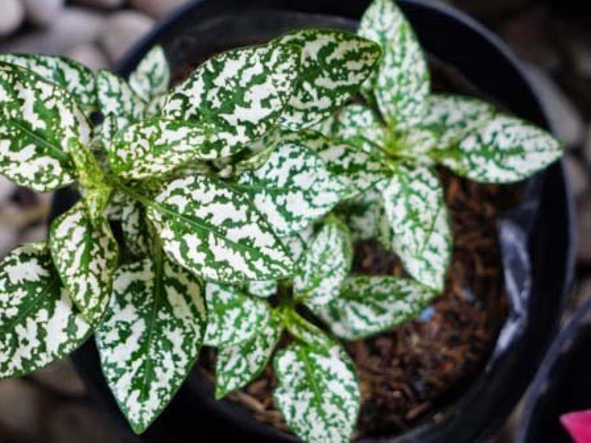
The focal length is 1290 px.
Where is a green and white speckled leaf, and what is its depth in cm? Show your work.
Location: (151, 336)
Edges: (133, 430), (164, 259)
Apparent span = sqrt((164 - 133)^2 + (430 - 259)^2) = 174 px
Actual span ≈ 5.2 cm
Distance = focal length * actual span / apparent span = 1290 * 5.2 / 174 = 38.6 cm
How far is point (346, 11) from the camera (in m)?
0.50
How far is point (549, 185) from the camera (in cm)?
48.7
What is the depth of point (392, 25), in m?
0.42
